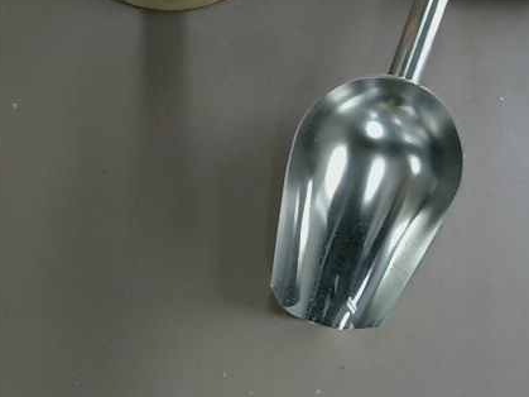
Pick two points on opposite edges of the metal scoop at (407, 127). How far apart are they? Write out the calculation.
Physical span ≈ 8.4 cm
Endpoints: (314, 104), (460, 140)
Span in pixels = √((460 − 314)² + (140 − 104)²) = 150 px
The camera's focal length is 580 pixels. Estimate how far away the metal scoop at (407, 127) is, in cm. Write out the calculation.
Depth = focal length × physical span / span in pixels = 580 × 8.4 / 150 = 32.5 cm
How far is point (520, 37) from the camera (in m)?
0.39
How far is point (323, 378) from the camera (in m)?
0.35
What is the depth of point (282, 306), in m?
0.35
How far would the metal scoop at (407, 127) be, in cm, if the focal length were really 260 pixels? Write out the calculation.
Depth = focal length × physical span / span in pixels = 260 × 8.4 / 150 = 14.6 cm
